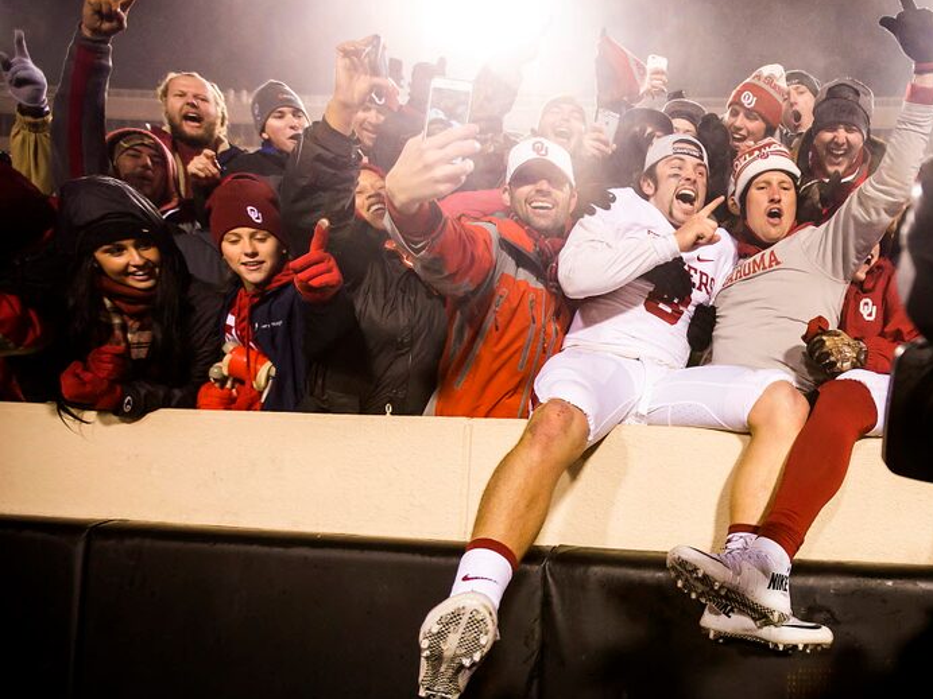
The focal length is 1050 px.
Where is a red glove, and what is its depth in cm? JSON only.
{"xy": [317, 268], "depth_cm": 292.1}
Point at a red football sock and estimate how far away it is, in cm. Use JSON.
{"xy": [819, 461], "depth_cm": 242.4}
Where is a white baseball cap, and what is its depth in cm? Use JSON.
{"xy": [539, 154], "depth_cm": 289.6}
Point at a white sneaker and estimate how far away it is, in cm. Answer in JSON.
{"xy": [736, 581], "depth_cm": 222.5}
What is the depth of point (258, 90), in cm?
310.2
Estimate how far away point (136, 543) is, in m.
2.89
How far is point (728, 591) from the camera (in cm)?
223.6
